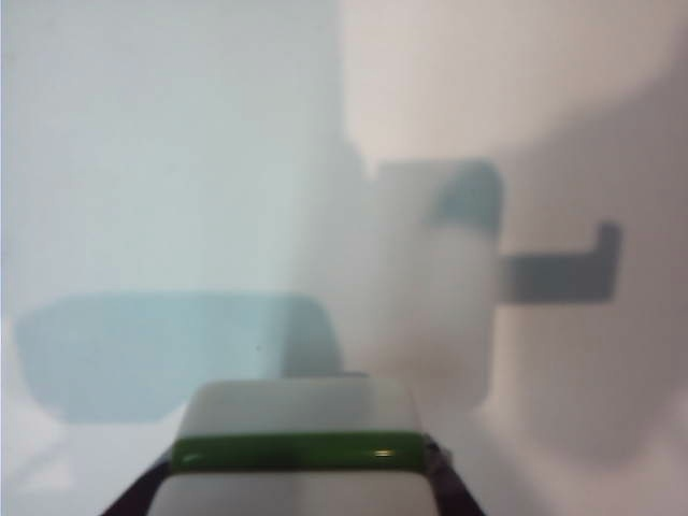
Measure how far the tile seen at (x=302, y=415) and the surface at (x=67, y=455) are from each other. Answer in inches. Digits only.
3.3
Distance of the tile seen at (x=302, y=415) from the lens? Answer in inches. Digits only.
3.5
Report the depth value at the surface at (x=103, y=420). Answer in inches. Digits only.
5.1
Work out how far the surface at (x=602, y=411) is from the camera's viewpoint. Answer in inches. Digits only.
5.3
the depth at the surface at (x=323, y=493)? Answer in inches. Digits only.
3.0
